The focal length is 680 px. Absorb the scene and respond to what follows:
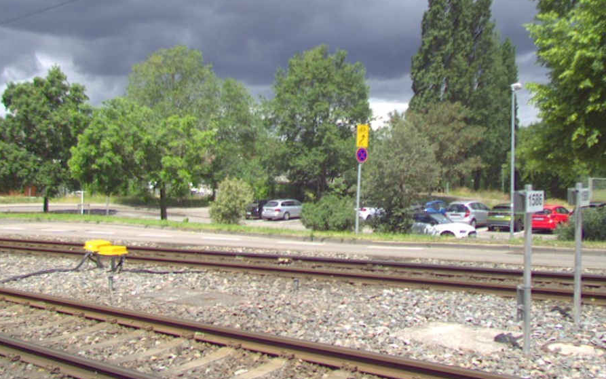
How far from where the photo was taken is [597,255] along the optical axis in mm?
14118

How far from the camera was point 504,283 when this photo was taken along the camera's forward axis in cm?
1008

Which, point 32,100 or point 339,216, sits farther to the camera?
point 32,100

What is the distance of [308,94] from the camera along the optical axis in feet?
174

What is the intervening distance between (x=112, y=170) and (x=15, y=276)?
86.7 feet

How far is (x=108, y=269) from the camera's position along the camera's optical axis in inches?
453

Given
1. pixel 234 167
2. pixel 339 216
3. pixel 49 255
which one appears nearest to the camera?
pixel 49 255

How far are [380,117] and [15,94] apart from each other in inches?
1165

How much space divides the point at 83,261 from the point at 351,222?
19.5 metres

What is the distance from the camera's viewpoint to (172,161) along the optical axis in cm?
3952

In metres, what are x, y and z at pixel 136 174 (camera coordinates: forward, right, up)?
(42.27, -10.57, 0.92)

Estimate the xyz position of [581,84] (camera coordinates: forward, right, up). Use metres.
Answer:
(15.11, 6.07, 2.24)

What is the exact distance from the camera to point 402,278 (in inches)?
423

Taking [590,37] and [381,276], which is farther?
[590,37]

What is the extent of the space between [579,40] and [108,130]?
28.9m

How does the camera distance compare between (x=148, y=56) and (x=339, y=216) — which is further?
(x=148, y=56)

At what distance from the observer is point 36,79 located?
180 ft

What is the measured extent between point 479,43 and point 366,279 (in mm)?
60010

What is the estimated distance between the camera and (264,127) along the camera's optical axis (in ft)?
185

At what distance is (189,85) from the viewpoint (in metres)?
64.4

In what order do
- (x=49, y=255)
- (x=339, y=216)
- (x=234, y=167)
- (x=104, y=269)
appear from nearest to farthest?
(x=104, y=269), (x=49, y=255), (x=339, y=216), (x=234, y=167)

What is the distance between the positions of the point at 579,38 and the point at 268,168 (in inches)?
1534

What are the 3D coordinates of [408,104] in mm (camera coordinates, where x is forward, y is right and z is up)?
(61356, 9438, 7436)
